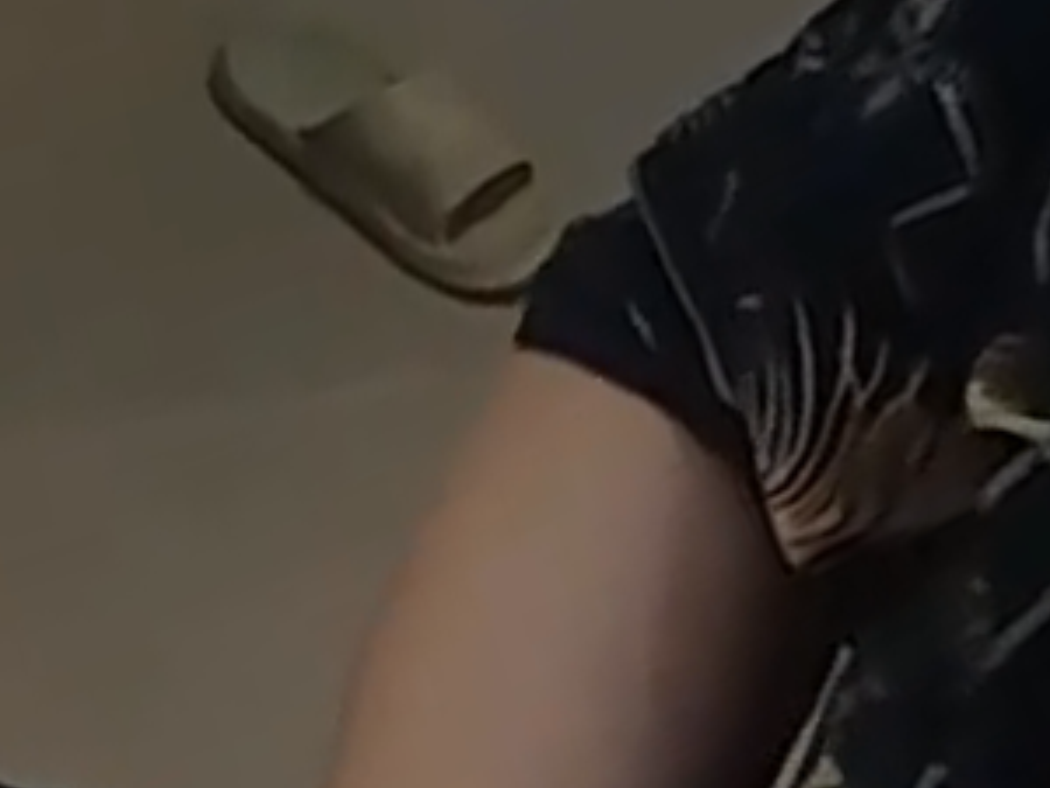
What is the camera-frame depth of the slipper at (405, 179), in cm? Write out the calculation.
Edge pixels: (241, 29), (534, 273)
True size parallel to the image plane ≈ 23.2 cm
Size in pixels = √((534 − 241)² + (273 − 29)²) = 381 px
Focal length ≈ 2310 px
Depth = focal length × true size ÷ size in pixels = 2310 × 23.2 ÷ 381 = 140.7 cm
